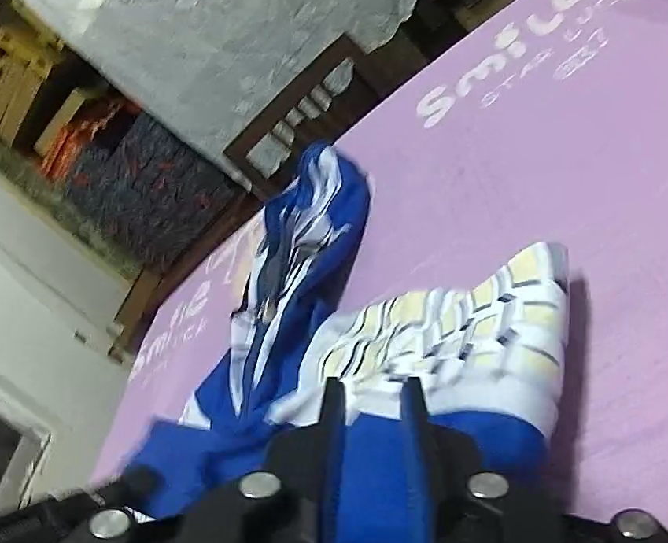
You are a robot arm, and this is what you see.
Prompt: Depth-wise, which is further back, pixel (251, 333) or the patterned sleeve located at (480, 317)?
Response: Pixel (251, 333).

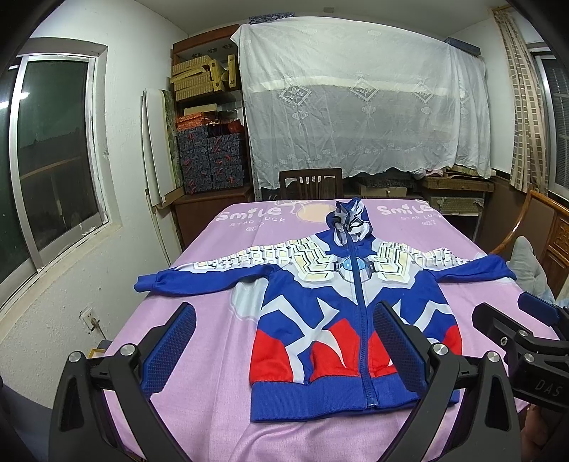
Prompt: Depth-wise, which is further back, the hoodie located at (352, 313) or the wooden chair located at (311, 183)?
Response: The wooden chair.

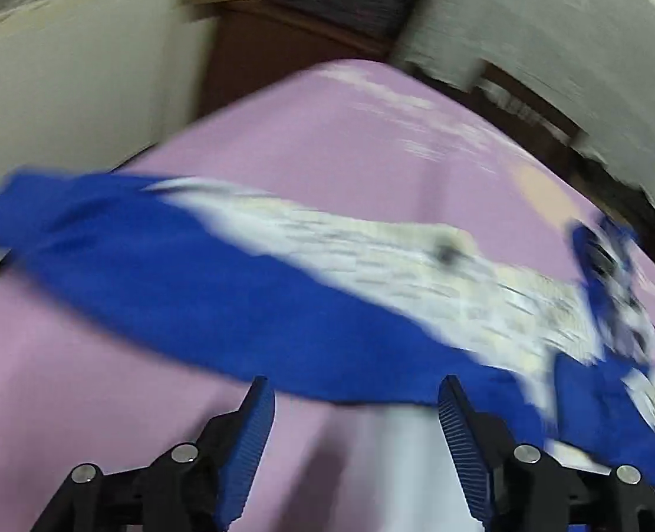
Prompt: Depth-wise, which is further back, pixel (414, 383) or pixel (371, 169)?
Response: Pixel (371, 169).

